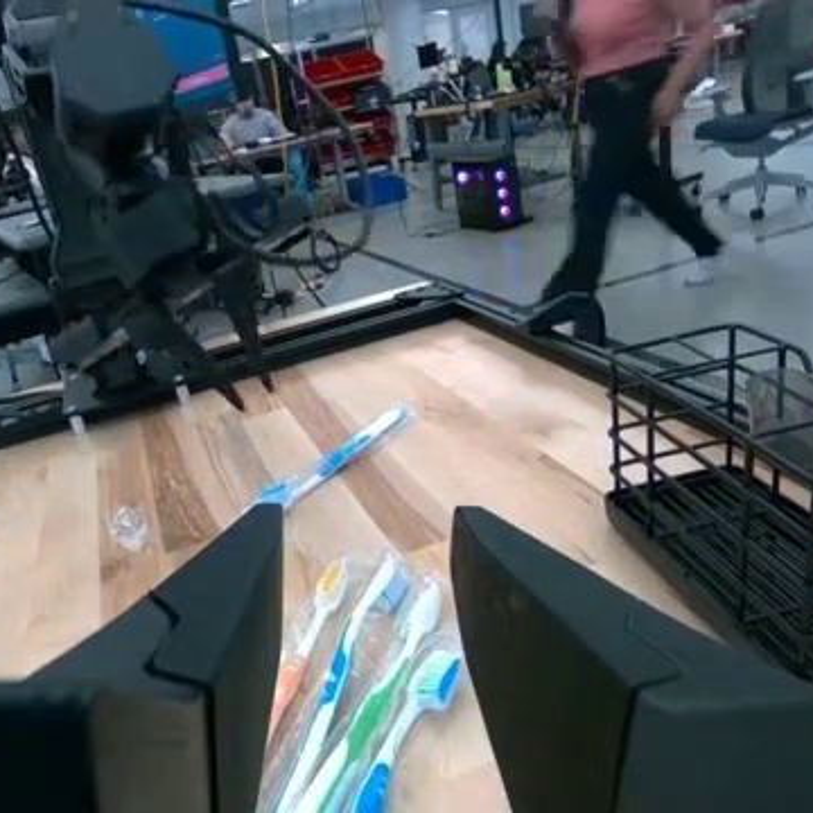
[INFO] Up/down to aim the gripper at the white toothbrush located at (385, 588) (camera frame): down
[INFO] the white toothbrush located at (385, 588) left or right of hand: right
[INFO] end effector to the white toothbrush located at (385, 588) axial: 24.1 cm
